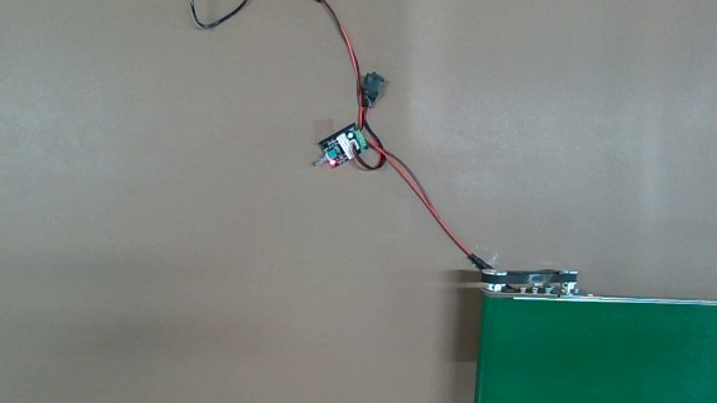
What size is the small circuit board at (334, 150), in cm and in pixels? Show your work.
Physical span ≈ 6.3 cm
Edges: (315, 162), (362, 135)
Apparent span = √((362 - 315)² + (162 - 135)²) = 54 px
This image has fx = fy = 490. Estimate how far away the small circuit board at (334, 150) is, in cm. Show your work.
Distance from the camera = focal length · physical span / apparent span = 490 · 6.3 / 54 = 57.2 cm
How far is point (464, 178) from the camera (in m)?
0.587
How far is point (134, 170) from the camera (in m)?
0.575
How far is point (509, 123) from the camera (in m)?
0.581
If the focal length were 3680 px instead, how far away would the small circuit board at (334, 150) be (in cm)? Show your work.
Distance from the camera = focal length · physical span / apparent span = 3680 · 6.3 / 54 = 429.3 cm
